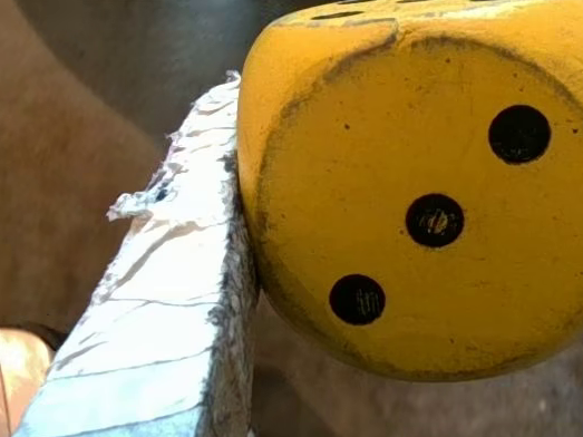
<question>distance from camera to the spot at pixel 159,60? I need it in mm. Reply in plain English.</question>
<answer>857 mm or so.</answer>
<question>distance from camera to the spot at pixel 161,122? I need it in mm. Reply in plain English.</question>
<answer>839 mm or so.</answer>
<question>distance from camera to the spot at pixel 88,251? I need it in mm. Reply in plain English.</question>
<answer>805 mm or so.</answer>
<question>distance from camera to the spot at pixel 141,31? I need it in mm. Reply in plain English.</question>
<answer>867 mm or so.</answer>
